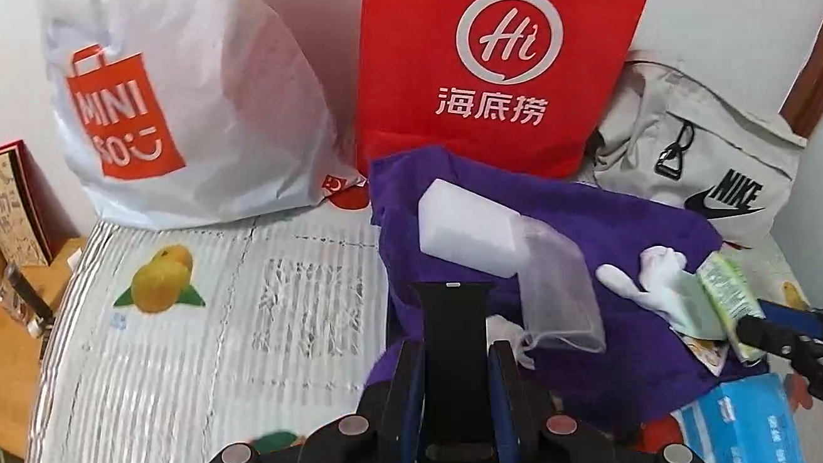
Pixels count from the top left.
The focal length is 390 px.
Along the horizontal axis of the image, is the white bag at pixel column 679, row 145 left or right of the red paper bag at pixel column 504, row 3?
right

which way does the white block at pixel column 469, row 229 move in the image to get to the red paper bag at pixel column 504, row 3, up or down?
up

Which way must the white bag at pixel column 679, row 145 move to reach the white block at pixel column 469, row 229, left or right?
left

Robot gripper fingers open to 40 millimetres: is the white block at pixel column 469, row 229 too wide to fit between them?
yes

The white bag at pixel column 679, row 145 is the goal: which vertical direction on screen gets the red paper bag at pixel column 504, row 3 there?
down

